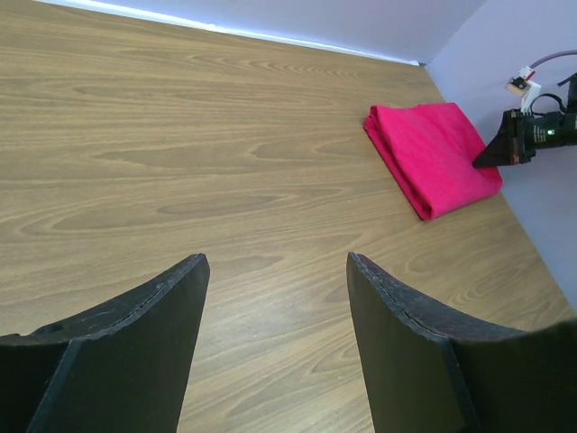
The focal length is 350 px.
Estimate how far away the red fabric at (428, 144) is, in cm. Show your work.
True size ≈ 20.5 cm
Edges: (407, 108), (465, 205)
Size in pixels = √((465 - 407)² + (205 - 108)²) = 113 px
Distance = focal length × true size / size in pixels = 350 × 20.5 / 113 = 63.5 cm
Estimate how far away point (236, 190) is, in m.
0.44
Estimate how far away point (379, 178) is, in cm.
57.3
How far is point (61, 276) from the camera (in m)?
0.31
